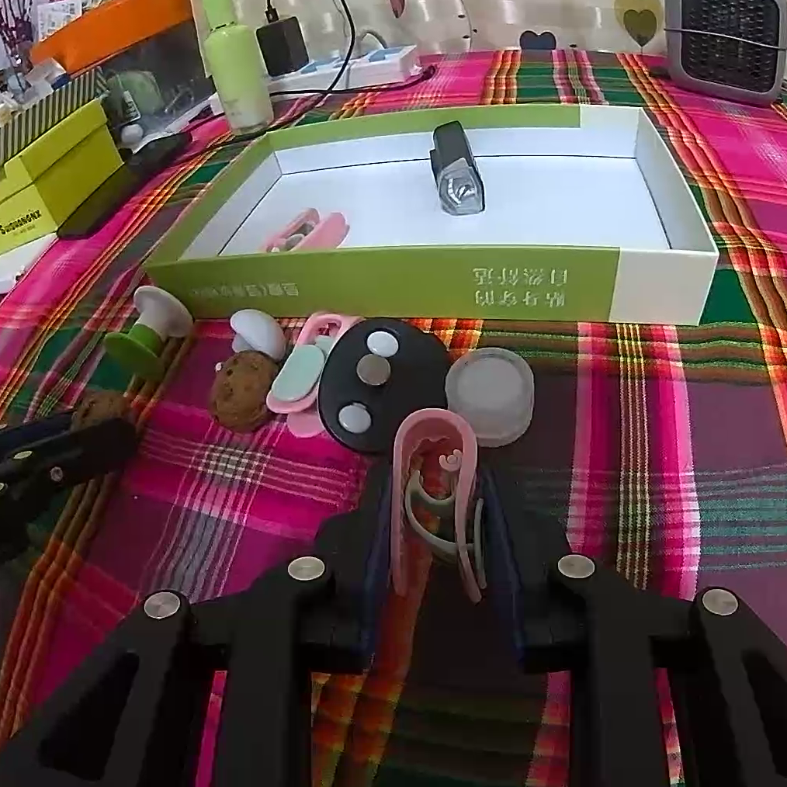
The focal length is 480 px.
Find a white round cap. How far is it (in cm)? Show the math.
Position in the image: (490, 387)
Opposite edges: (489, 348), (489, 447)
Size in the image = 447 - 348 = 99 px
Physical size ≈ 3.1 cm
Distance = focal length × physical size / size in the image = 480 × 3.1 / 99 = 15.0 cm
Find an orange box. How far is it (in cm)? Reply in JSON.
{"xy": [133, 16], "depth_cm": 40.1}
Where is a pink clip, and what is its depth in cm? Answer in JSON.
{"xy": [430, 426], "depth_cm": 12.4}
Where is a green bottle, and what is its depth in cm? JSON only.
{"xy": [232, 51], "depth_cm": 34.1}
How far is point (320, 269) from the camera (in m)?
0.179
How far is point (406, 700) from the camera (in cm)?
9.9
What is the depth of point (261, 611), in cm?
6.6
